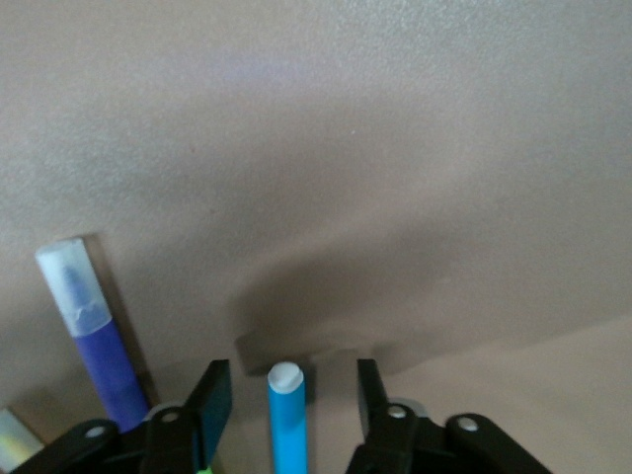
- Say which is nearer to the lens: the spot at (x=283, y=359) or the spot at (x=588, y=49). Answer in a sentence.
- Depth-wise, of the spot at (x=283, y=359) and the spot at (x=588, y=49), the nearer is the spot at (x=588, y=49).
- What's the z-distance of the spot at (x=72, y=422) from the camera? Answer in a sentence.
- In this image, the depth of the spot at (x=72, y=422) is roughly 18.0 cm.
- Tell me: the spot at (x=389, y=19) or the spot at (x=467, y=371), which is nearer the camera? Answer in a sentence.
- Of the two, the spot at (x=389, y=19) and the spot at (x=467, y=371), the one nearest the camera is the spot at (x=389, y=19).
